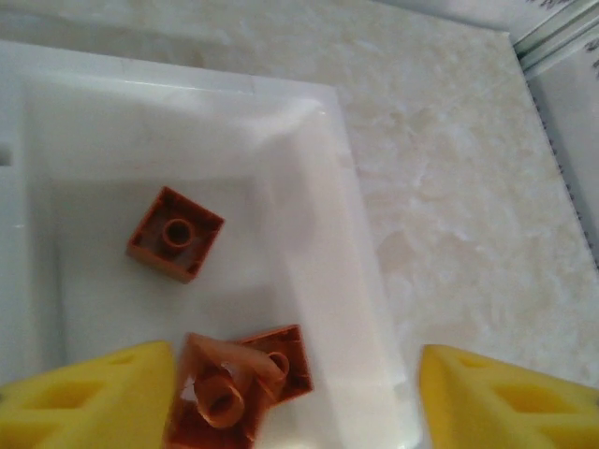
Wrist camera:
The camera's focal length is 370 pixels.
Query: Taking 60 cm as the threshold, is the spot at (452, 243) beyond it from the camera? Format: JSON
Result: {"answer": false}
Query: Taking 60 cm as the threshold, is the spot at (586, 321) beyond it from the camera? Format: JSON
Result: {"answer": false}
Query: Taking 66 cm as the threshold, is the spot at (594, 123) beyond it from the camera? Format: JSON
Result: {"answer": false}
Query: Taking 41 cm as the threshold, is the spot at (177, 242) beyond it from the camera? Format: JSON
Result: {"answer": false}
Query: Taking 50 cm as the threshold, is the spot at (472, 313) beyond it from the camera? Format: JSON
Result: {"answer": false}
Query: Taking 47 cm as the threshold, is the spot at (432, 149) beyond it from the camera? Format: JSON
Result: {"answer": false}
